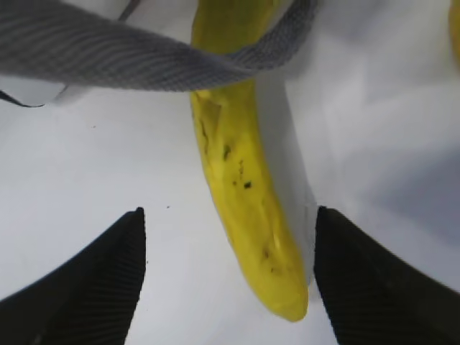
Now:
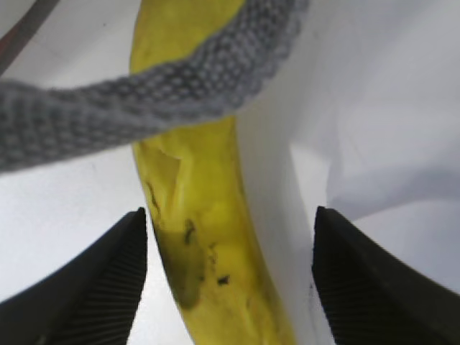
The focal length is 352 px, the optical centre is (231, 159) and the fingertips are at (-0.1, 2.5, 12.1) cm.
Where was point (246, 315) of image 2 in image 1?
[261, 210]
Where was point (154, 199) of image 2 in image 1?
[204, 131]
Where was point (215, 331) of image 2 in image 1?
[241, 218]
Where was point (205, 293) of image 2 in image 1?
[236, 193]
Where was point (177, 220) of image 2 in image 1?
[219, 144]
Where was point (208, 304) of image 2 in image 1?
[238, 200]
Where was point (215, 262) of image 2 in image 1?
[242, 172]
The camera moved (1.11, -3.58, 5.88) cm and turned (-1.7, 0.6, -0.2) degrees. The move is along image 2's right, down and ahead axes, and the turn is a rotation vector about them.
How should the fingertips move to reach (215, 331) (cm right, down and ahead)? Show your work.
Match in image 1: (241, 218)
Lens distortion: small
Without the rotation = (241, 218) rotated by (1.7, -0.6, 0.2) degrees = (237, 207)
Parallax in y = 207 - 331 = -124 px
Pixels from centre = 207 - 159 = 48 px
Depth = (focal length * move down - pixels from centre * move ahead) / parallax = (352 * (-3.58) - 48 * 5.88) / (-124) = (-1260.16 - 282.24) / (-124) = -1542.4 / (-124) = 12.4 cm
Right of the camera = (x - centre x) * depth / focal length = (215 - 231) * 12.4 / 352 = -0.6 cm
Down from the camera = (y - centre y) * depth / focal length = (331 - 159) * 12.4 / 352 = 6.1 cm
From the fingertips = (right, down, depth) - fingertips = (-0.6, 6.1, 12.4) - (-0.1, 2.5, 12.1) = (-0.5, 3.6, 0.3) cm
Would closing now pinch that exact spot? no
